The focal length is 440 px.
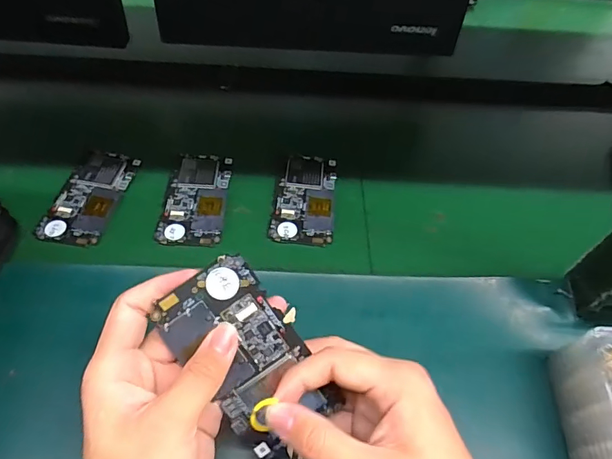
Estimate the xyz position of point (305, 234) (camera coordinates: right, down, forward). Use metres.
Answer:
(-0.001, 0.006, 0.451)

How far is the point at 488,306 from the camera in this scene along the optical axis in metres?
0.403

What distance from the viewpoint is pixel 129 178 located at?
18.96 inches

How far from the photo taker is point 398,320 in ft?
1.282

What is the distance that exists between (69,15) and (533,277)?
58.5cm

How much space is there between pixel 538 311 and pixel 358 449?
0.259 m

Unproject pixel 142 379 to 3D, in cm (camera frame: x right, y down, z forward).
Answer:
(-9.4, 8.6, 24.9)

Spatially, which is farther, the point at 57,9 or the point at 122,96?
the point at 122,96

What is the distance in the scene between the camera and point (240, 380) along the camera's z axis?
27.2cm

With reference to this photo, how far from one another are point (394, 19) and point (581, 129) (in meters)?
0.315

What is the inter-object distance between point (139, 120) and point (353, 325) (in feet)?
1.536

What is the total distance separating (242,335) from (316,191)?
0.810ft

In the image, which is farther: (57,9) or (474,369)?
(57,9)

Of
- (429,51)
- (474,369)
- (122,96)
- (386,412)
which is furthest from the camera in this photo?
(122,96)

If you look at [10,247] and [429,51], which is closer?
[10,247]

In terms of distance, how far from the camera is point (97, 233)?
0.437m

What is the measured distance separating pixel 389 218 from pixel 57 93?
1.679 feet

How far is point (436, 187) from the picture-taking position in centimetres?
53.0

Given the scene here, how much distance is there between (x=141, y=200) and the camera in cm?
46.4

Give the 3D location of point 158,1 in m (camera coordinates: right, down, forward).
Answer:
(-0.171, -0.265, 0.505)

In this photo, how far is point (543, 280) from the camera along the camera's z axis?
1.392 ft

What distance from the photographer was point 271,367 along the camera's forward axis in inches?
10.82

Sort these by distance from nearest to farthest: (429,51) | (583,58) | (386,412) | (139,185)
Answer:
1. (386,412)
2. (139,185)
3. (429,51)
4. (583,58)
